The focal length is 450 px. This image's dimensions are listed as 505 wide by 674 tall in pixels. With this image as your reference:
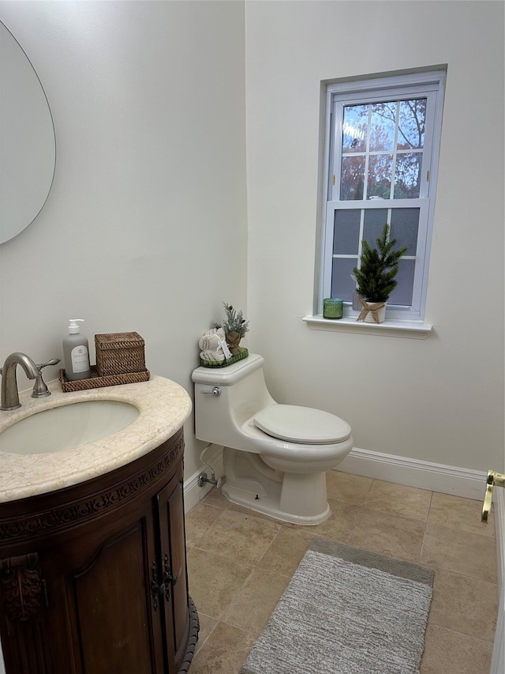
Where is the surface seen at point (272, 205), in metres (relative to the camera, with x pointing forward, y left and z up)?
(2.53, -0.11, 0.73)

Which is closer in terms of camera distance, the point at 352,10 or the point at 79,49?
the point at 79,49

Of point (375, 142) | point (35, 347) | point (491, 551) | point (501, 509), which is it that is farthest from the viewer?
point (375, 142)

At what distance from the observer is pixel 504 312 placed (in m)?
2.13

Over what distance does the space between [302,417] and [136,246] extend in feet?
3.64

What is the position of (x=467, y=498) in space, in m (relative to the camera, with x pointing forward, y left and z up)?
(2.37, -1.13, -0.85)

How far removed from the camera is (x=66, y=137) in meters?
1.42

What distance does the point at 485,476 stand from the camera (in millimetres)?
2350

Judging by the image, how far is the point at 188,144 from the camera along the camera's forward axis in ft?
6.59

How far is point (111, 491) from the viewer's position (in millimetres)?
953

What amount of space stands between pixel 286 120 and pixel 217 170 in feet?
1.64

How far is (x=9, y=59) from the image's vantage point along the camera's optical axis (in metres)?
1.20

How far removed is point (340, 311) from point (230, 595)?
147 centimetres

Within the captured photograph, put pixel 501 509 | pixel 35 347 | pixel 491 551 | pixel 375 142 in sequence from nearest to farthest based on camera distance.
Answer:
pixel 501 509
pixel 35 347
pixel 491 551
pixel 375 142

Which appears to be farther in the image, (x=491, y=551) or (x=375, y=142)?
(x=375, y=142)

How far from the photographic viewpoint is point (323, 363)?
2.57m

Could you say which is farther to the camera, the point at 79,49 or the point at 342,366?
the point at 342,366

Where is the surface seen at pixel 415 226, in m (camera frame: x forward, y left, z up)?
(2.33, -0.84, 0.57)

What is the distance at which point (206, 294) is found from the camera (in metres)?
2.25

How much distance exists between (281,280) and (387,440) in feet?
3.51

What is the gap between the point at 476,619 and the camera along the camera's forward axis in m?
1.62

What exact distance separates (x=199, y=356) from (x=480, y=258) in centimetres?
142

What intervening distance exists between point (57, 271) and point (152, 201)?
56cm
